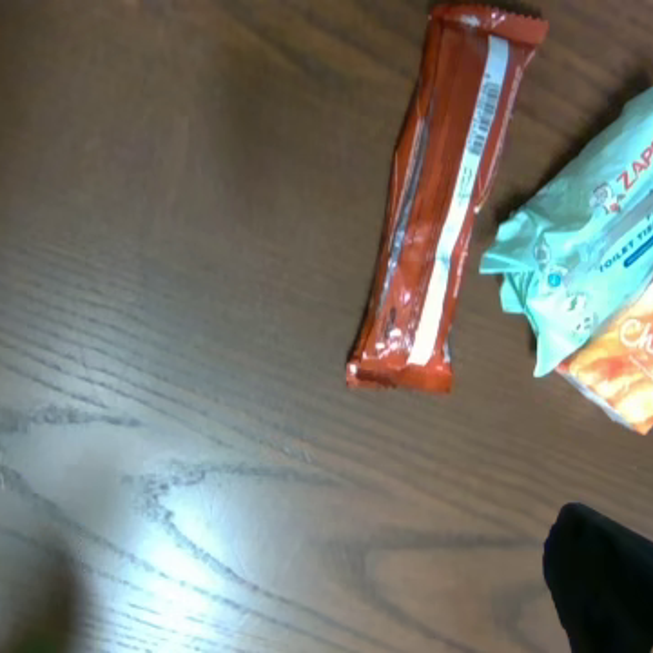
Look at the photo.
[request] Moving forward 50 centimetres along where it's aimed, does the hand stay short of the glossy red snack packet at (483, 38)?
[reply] Nope.
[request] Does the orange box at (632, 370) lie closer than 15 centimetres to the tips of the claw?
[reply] Nope.
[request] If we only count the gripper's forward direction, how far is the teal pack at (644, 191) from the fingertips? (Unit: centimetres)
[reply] 18
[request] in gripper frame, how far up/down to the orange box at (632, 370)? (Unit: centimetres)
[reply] down 7
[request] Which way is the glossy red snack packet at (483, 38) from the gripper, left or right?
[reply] right
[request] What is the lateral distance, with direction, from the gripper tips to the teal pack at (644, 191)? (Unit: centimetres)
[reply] right 17
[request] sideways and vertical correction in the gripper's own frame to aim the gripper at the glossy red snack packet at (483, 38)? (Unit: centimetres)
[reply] right 10, up 7
